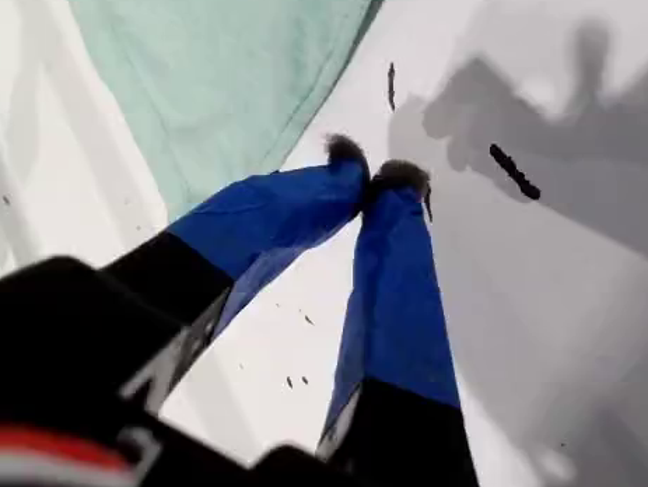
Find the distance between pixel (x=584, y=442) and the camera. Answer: Somewhere near 14.7 cm.
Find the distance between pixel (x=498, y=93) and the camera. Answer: Somewhere near 14.2 cm.
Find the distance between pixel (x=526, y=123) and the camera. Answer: Somewhere near 13.8 cm.
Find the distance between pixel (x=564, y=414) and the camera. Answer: Somewhere near 15.0 cm.
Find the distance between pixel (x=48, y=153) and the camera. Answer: Somewhere near 35.6 cm.
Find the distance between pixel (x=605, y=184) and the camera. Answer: Somewhere near 12.9 cm.
